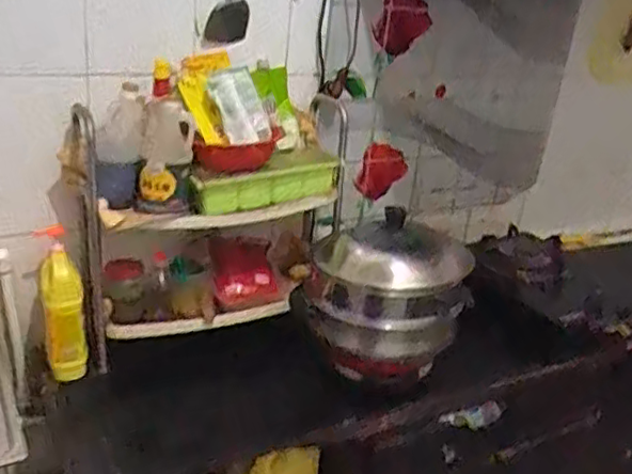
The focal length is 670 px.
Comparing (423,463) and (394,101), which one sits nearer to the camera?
(423,463)

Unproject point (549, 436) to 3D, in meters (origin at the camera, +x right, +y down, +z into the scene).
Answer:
(0.467, 0.399, 1.336)

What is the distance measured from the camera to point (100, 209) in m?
1.001

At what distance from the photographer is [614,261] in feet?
5.767

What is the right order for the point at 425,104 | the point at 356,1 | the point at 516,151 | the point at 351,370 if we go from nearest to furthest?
1. the point at 351,370
2. the point at 356,1
3. the point at 425,104
4. the point at 516,151

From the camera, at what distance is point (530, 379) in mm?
1246

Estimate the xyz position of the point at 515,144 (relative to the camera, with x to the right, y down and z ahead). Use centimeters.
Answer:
(49.8, -23.1, 166.7)

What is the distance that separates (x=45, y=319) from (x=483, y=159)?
105.6 centimetres

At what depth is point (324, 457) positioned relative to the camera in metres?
1.106

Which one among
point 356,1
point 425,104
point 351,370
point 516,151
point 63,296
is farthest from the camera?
point 516,151

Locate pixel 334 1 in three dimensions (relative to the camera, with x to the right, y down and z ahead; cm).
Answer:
(3.6, -45.6, 129.2)

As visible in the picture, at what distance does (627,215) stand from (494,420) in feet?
3.552

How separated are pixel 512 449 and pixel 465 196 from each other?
1.978 feet

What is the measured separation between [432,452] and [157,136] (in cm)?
72.4

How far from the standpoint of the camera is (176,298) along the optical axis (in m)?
1.122

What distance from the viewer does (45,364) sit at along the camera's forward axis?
110.4 cm

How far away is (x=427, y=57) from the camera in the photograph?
1.448m

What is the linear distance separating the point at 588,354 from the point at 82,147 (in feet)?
3.232

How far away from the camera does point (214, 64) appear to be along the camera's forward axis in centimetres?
111.7

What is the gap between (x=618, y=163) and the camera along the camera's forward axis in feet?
6.271

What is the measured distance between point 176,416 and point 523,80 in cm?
111.9

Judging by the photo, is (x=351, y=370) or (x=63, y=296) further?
(x=351, y=370)

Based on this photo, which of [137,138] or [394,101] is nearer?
[137,138]
